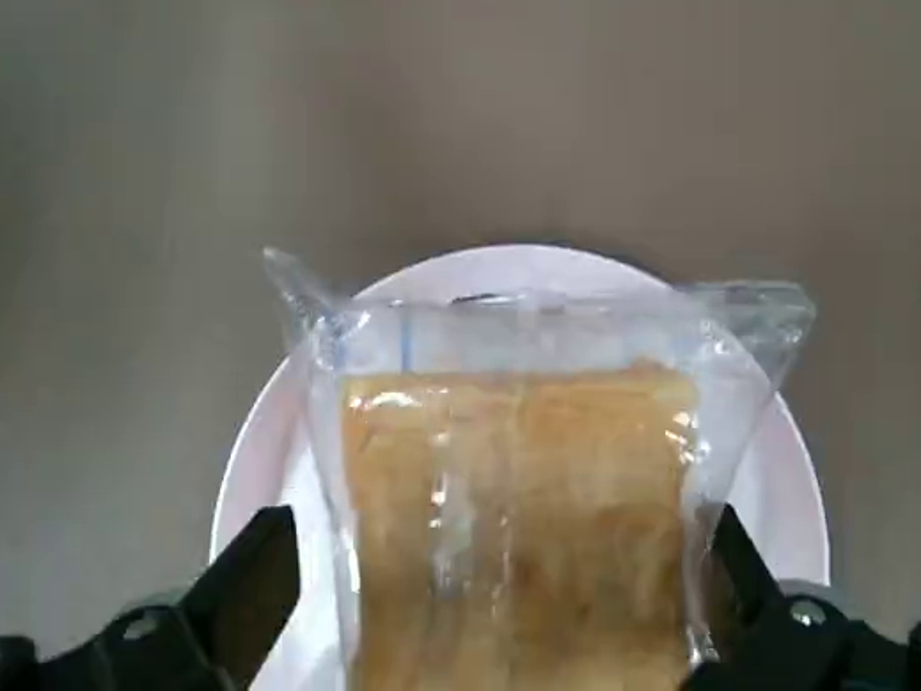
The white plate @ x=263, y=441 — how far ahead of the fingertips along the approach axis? Along the tool axis, the white plate @ x=263, y=441 sits beyond the tool tip by 6.1 centimeters.
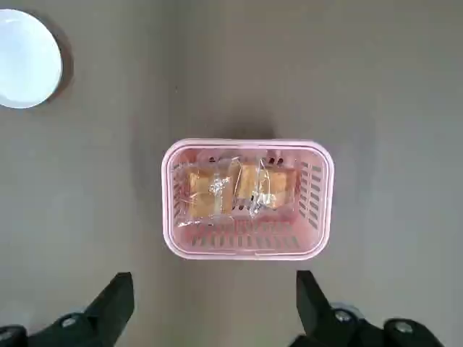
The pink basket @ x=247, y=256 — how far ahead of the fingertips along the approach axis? Along the tool axis, the pink basket @ x=247, y=256 sits beyond the tool tip by 29.0 centimeters.
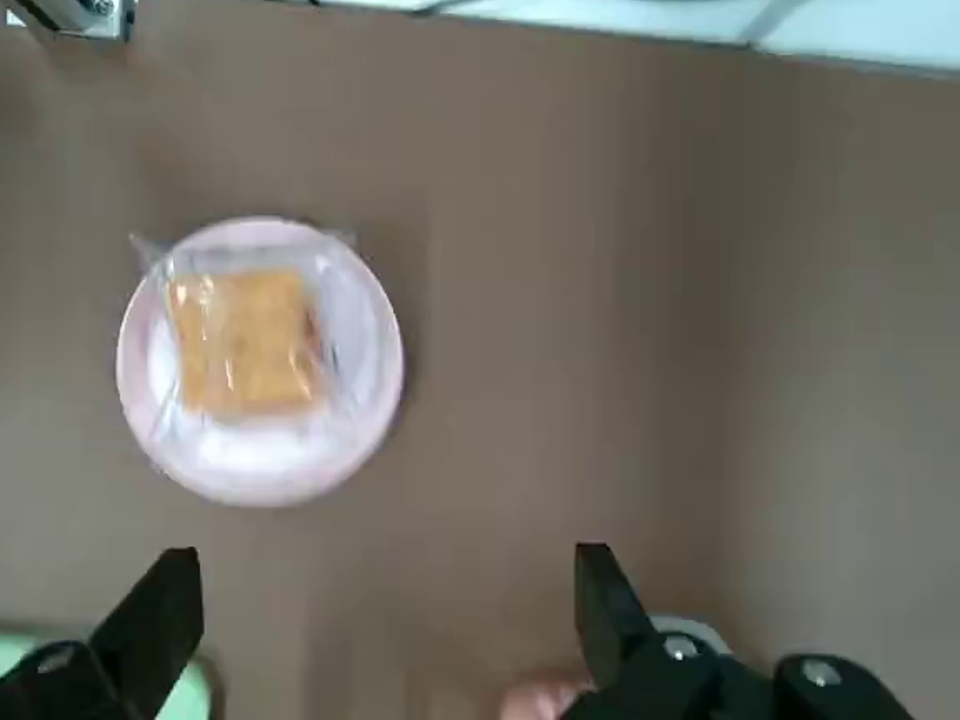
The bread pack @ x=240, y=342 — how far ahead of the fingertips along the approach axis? Along the tool axis, the bread pack @ x=240, y=342 sits beyond the tool tip by 19.7 centimeters.
